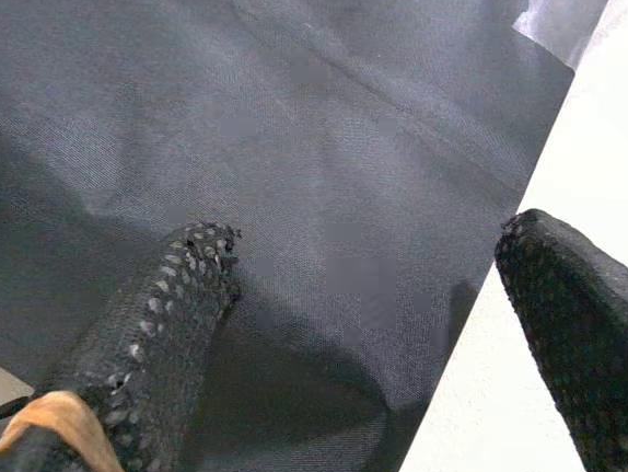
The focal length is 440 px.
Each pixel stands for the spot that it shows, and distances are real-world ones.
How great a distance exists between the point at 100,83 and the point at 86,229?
0.045m

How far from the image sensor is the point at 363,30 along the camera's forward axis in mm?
174

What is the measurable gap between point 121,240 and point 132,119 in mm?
37

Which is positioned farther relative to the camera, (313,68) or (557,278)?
(313,68)

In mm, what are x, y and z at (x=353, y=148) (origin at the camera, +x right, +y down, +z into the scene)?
(13, -29, 146)

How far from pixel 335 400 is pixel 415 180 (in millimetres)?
75

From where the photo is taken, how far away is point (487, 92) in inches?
6.68

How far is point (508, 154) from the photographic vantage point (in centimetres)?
15.1

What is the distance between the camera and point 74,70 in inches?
5.12

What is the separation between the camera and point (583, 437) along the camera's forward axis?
6.7 cm

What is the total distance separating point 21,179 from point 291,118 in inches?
3.08

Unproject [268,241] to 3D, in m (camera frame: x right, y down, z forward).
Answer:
(-0.013, 0.002, 0.123)

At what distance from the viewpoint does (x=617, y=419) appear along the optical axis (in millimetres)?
61

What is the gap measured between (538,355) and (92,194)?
112 mm

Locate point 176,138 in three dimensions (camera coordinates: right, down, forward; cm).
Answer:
(-4.0, -2.9, 13.0)

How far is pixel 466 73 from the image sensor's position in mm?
180

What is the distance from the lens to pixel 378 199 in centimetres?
14.0

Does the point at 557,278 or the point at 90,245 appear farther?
the point at 90,245

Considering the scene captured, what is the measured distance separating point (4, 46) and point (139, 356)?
112 millimetres

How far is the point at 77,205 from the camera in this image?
0.118 metres
